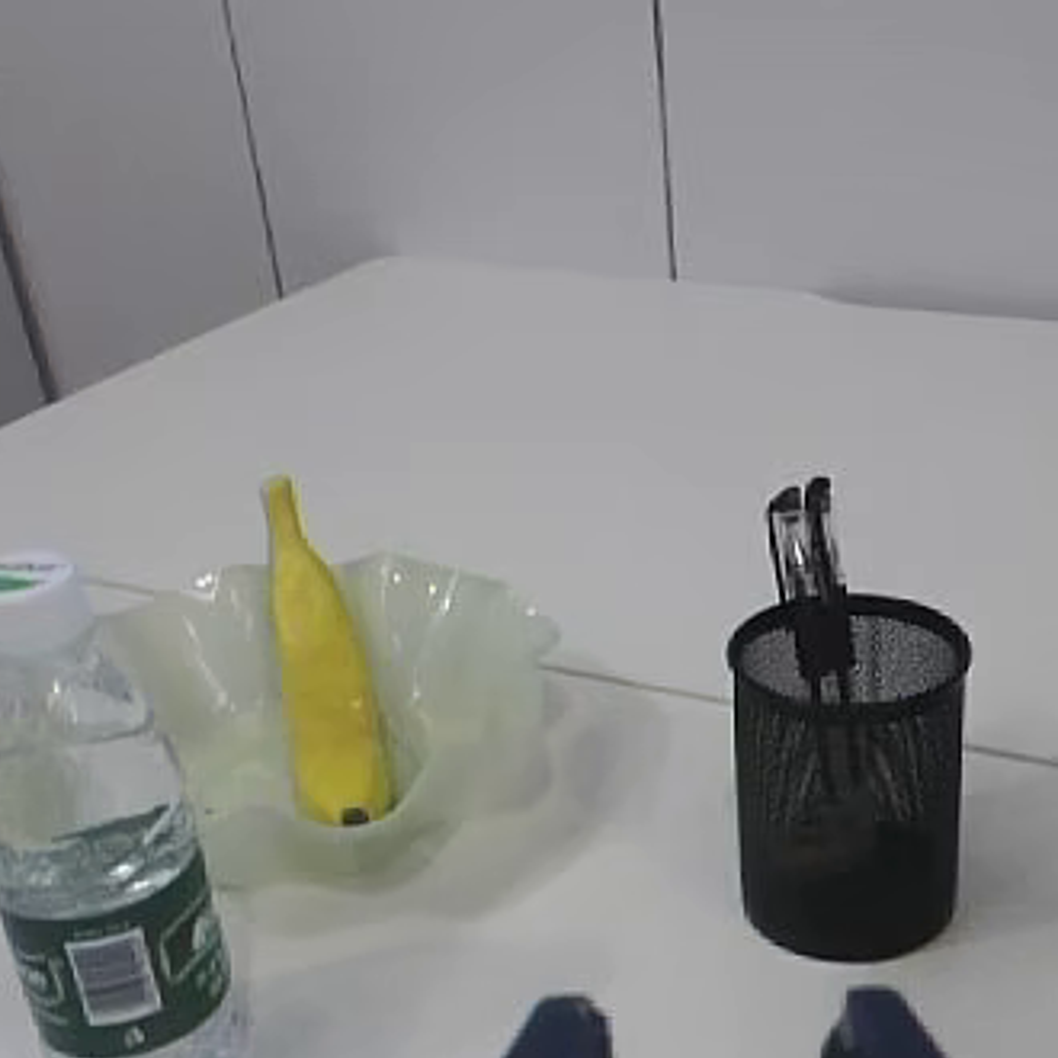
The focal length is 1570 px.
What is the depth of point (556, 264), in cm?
136.8
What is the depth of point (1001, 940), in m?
0.559
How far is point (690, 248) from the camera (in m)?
1.300
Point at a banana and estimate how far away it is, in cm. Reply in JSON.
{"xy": [328, 697], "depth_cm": 66.2}
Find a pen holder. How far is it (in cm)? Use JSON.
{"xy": [851, 771], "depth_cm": 51.0}
